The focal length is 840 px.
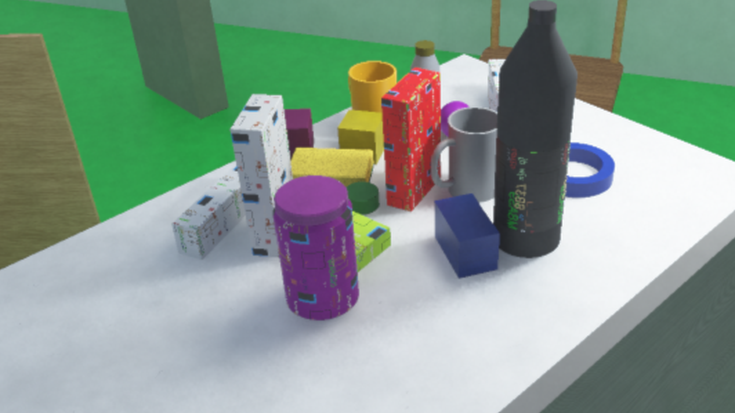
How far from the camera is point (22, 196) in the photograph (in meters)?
2.089

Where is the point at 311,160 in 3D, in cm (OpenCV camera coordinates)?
(-7.8, -6.4, 119.5)

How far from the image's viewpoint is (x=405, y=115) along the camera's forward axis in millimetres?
1046

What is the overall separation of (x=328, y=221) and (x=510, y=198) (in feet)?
0.786

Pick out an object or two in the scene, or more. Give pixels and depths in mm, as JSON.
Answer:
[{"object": "box", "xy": [210, 217], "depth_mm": 1066}, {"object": "block", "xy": [362, 133], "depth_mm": 1206}, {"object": "bottle", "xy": [533, 137], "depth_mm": 935}]

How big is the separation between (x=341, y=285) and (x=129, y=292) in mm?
270

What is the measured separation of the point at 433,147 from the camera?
113.9cm

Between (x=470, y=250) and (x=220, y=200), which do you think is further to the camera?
(x=220, y=200)

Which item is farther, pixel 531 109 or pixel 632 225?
pixel 632 225

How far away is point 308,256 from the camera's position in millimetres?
903

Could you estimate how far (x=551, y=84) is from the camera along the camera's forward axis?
90.0cm

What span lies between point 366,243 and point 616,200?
359mm

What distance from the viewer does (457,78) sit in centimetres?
144.8

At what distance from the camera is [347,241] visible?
91.6 centimetres

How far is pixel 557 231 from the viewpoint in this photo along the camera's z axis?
3.375ft

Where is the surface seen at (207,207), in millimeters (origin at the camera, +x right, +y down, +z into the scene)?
(-200, 2, 1078)

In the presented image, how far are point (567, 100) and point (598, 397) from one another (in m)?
0.405

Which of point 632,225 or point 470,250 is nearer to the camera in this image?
point 470,250
